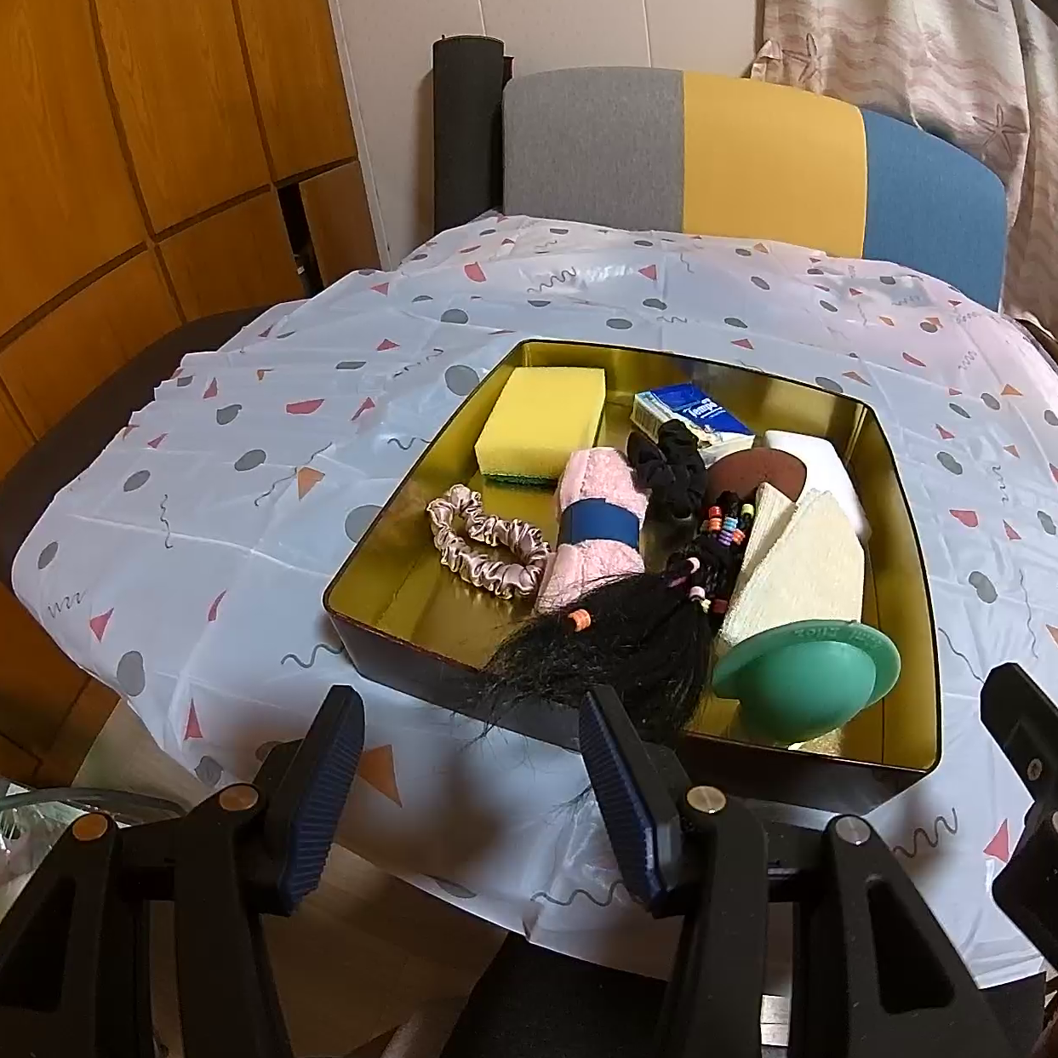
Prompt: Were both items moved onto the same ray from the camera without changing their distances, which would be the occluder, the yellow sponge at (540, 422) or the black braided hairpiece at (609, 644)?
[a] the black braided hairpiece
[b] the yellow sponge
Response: a

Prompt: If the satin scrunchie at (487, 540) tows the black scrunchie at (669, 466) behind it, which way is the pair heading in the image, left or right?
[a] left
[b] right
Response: a

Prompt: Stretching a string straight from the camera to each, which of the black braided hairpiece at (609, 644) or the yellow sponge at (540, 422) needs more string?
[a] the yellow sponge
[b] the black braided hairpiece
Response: a

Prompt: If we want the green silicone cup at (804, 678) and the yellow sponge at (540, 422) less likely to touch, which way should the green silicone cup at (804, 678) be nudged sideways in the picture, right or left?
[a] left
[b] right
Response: b

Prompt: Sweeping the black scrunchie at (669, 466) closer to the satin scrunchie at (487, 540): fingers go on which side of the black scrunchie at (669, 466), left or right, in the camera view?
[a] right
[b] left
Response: a

